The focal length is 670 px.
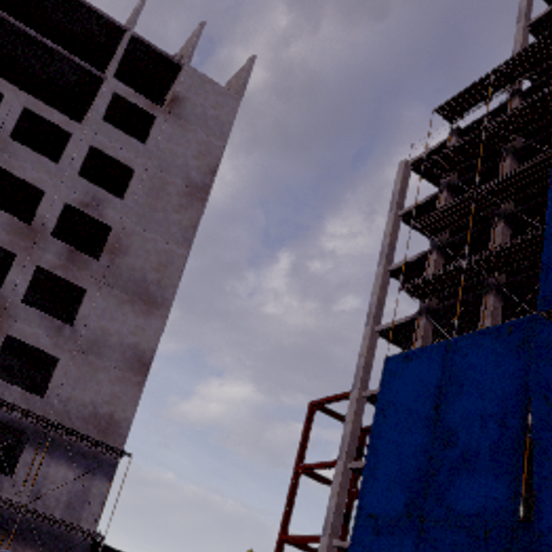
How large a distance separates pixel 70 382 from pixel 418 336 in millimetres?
17458

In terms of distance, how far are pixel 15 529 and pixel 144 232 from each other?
1718cm

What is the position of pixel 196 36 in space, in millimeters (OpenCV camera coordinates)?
(-5370, -15013, 43981)

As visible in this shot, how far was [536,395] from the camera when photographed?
25098 millimetres

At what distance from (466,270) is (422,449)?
910 cm

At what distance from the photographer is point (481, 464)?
25734 millimetres

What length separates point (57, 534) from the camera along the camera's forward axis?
29.1 m

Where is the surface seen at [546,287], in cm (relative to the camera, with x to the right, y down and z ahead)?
(989, 60, 2773)

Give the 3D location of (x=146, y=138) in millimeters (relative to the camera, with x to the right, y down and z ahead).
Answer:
(-8392, -8556, 42425)

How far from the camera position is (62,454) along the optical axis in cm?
3039

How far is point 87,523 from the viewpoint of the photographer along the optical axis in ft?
98.5

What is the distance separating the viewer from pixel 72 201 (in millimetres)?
34995

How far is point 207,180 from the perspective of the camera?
40.7 meters

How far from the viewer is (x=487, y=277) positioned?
3066 centimetres

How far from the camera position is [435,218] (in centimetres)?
3685

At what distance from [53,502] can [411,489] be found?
624 inches
